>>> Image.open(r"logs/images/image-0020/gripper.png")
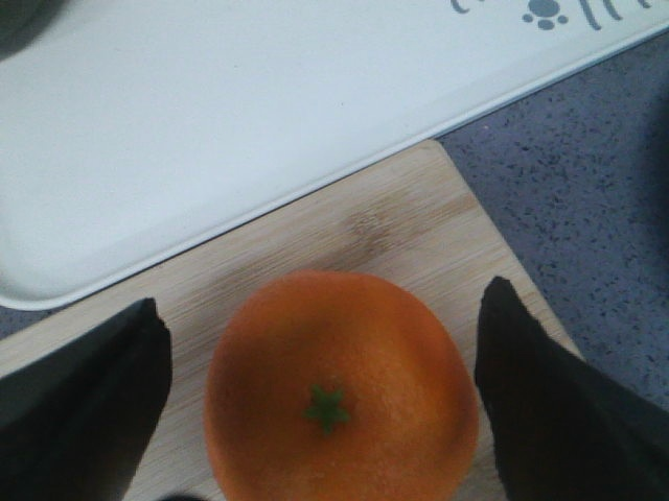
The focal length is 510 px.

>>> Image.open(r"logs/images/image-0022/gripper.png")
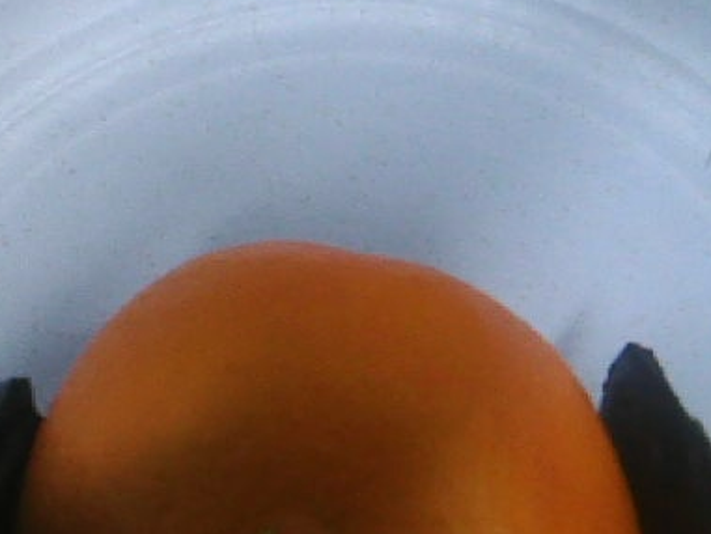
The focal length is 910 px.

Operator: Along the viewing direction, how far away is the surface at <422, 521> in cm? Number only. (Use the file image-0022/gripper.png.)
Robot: 8.4
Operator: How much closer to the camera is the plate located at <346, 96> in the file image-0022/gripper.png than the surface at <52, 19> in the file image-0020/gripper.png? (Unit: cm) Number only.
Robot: 7.5
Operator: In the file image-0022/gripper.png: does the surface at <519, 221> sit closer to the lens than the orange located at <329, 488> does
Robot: No.
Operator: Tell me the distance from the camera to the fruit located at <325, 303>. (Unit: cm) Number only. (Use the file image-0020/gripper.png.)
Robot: 12.5
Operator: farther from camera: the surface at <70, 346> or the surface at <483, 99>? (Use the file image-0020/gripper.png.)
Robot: surface at <483, 99>
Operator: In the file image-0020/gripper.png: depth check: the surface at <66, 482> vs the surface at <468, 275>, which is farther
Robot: surface at <468, 275>
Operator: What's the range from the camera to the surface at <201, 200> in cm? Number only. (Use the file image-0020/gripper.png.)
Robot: 21.1
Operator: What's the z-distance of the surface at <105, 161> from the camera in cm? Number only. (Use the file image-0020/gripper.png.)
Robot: 21.9
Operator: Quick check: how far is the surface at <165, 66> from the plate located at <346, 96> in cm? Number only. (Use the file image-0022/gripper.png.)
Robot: 3.4
